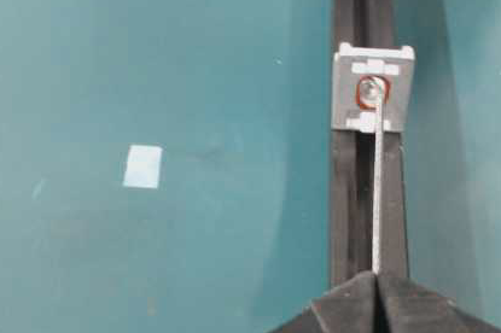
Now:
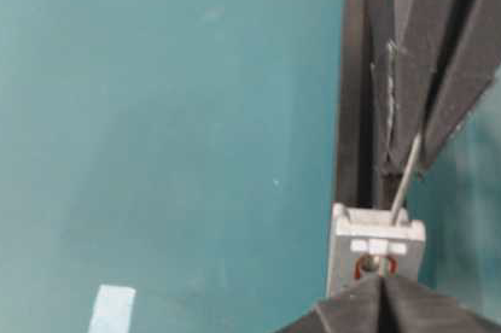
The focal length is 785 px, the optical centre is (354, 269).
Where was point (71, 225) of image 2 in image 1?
[100, 99]
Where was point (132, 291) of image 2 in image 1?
[159, 149]
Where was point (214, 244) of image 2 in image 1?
[226, 110]
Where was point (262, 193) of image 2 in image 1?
[265, 69]
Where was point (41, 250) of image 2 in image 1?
[76, 120]
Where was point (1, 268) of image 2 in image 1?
[43, 135]
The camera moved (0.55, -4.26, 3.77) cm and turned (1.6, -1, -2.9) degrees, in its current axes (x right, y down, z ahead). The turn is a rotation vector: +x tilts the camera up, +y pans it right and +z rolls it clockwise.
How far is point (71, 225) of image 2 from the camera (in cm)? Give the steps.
Match in image 1: (100, 99)
Lens distortion: small
With the camera's turn undone = (100, 99) rotated by (-1.6, 1, 2.9) degrees = (125, 111)
Shift in y = 111 − 225 = -114 px
Pixels from centre = 111 − 269 = -158 px
Depth = (focal length × move down − pixels from centre × move ahead) / shift = (785 × (-4.26) − (-158) × 3.77) / (-114) = (-3344.1 − (-595.66)) / (-114) = -2748.44 / (-114) = 24.1 cm
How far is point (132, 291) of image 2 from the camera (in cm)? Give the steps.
Match in image 1: (159, 149)
Lens distortion: small
With the camera's turn undone = (159, 149) rotated by (-1.6, 1, 2.9) degrees = (180, 163)
Shift in y = 163 − 291 = -128 px
Pixels from centre = 163 − 269 = -106 px
Depth = (focal length × move down − pixels from centre × move ahead) / shift = (785 × (-4.26) − (-106) × 3.77) / (-128) = (-3344.1 − (-399.62)) / (-128) = -2944.48 / (-128) = 23.0 cm
